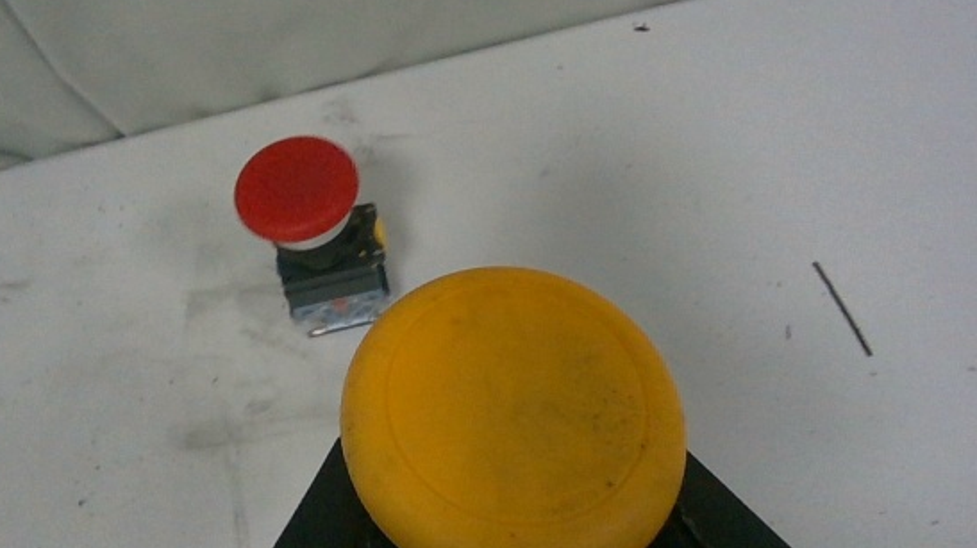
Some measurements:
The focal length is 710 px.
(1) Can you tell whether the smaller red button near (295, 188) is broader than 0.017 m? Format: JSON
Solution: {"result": true}
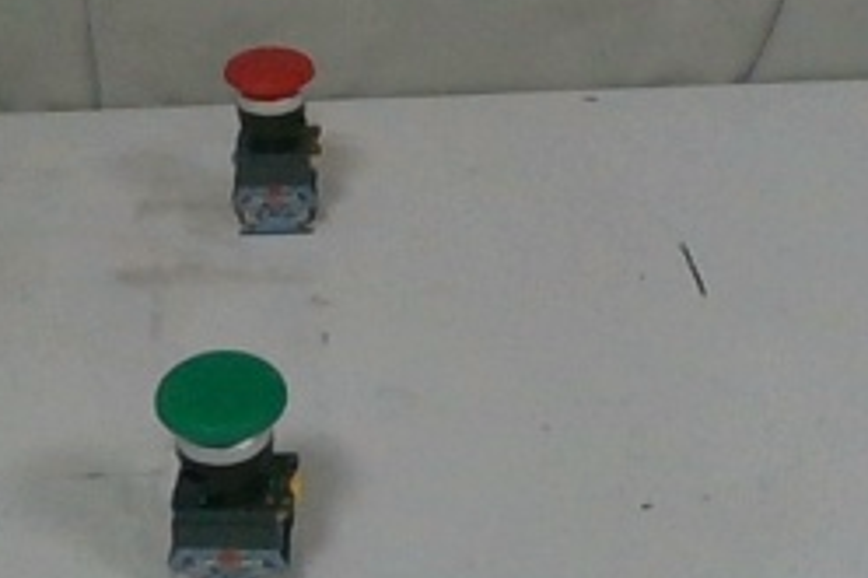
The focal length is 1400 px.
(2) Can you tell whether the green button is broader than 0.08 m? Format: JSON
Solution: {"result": false}
